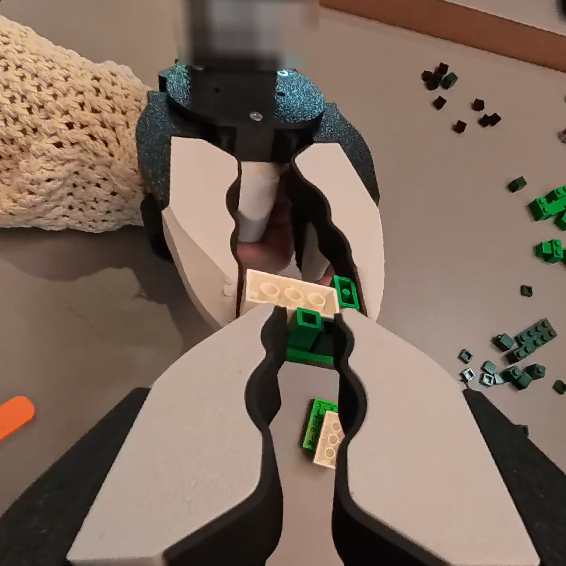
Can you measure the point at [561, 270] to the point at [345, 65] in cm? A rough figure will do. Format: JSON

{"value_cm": 24}

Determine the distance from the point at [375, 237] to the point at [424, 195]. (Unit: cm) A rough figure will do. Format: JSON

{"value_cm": 20}

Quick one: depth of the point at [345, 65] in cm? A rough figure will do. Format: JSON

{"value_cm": 40}

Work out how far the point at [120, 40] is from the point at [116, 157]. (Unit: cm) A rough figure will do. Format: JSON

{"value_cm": 16}

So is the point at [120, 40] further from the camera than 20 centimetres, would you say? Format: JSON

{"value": true}

